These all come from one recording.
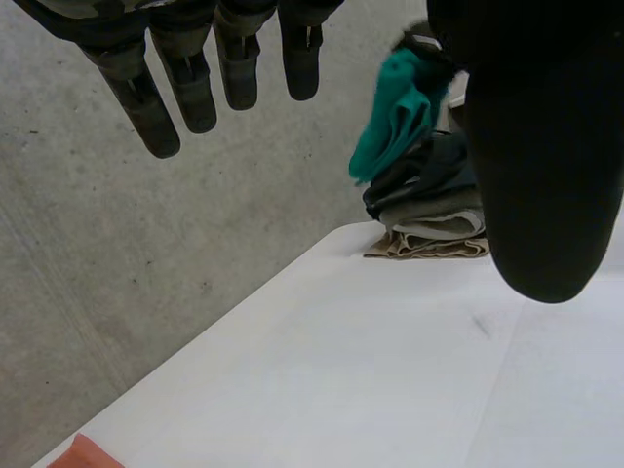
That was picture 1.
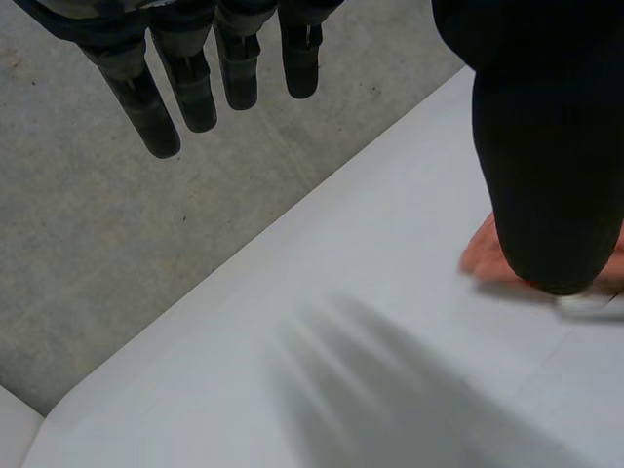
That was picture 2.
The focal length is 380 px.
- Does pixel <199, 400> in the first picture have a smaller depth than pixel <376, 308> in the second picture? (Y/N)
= N
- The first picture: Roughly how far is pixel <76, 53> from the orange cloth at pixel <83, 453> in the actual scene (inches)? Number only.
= 23.9
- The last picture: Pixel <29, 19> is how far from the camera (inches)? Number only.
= 20.5
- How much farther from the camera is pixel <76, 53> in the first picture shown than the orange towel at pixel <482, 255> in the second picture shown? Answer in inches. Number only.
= 14.2
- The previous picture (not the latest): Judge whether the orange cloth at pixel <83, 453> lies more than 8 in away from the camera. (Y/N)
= Y
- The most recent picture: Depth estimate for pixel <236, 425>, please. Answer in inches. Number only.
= 10.8
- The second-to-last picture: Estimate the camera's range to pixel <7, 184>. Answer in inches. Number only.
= 21.3
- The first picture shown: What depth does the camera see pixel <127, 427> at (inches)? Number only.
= 20.8
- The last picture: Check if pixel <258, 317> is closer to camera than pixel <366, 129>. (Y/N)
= Y
